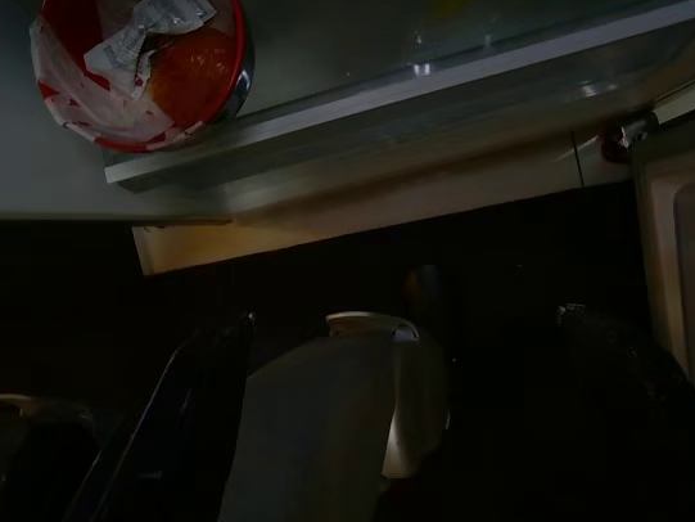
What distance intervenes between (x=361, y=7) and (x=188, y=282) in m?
0.492

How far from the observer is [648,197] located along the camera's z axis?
0.539 metres

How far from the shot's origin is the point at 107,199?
385 mm

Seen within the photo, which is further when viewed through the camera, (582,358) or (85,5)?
(85,5)

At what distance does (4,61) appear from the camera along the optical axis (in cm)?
30.9

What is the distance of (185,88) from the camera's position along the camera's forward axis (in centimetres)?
32.1

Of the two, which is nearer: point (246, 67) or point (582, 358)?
point (582, 358)

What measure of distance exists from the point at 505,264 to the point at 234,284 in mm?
362

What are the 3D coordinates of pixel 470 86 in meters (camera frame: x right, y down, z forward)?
(0.082, -0.115, 0.336)

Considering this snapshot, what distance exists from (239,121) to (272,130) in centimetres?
2.7

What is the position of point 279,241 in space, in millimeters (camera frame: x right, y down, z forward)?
(-92, -28, 711)

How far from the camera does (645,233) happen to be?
56.1 cm

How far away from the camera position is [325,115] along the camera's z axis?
34.2 cm

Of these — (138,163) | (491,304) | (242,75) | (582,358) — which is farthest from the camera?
(491,304)

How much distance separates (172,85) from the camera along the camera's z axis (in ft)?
1.062

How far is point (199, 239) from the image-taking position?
2.418 feet

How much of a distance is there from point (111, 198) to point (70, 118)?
94 mm
